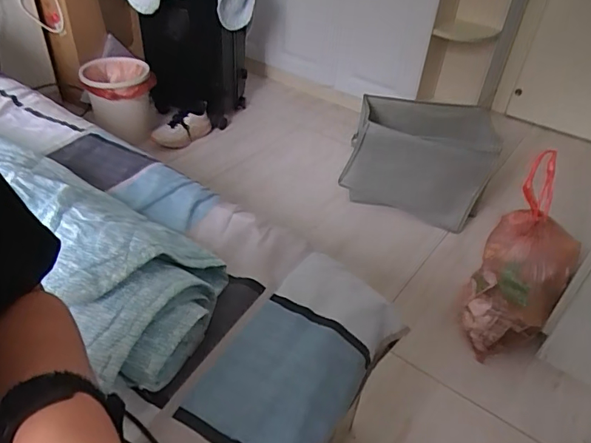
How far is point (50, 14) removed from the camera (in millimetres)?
1780

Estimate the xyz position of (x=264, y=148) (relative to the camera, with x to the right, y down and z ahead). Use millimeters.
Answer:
(-123, -285, 1864)

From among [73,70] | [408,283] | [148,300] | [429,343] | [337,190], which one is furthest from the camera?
[73,70]

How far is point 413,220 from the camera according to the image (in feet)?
5.234

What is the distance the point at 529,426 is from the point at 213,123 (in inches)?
59.18

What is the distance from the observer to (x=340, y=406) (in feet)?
1.910

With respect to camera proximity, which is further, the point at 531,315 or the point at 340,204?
the point at 340,204

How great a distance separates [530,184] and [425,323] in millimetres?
468

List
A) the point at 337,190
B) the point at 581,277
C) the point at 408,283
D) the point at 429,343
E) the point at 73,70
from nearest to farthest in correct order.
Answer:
the point at 581,277 < the point at 429,343 < the point at 408,283 < the point at 337,190 < the point at 73,70

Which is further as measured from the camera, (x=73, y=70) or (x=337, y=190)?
(x=73, y=70)

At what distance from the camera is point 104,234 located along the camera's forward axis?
583 mm

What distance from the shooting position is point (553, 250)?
1.122m

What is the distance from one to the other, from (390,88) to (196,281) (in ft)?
5.836

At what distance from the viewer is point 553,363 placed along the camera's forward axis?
3.975 ft

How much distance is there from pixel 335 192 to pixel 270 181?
0.835ft

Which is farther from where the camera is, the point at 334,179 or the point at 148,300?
the point at 334,179

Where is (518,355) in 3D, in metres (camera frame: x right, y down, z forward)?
(0.581, 0.349, 1.238)

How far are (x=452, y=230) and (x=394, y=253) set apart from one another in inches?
10.06

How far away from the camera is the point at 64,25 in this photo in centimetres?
184.8

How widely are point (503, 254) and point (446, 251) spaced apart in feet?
1.160

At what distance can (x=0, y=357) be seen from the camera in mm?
288

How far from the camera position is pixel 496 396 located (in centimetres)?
111.5

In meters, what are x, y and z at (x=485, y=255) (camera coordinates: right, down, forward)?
(0.479, 0.086, 1.196)
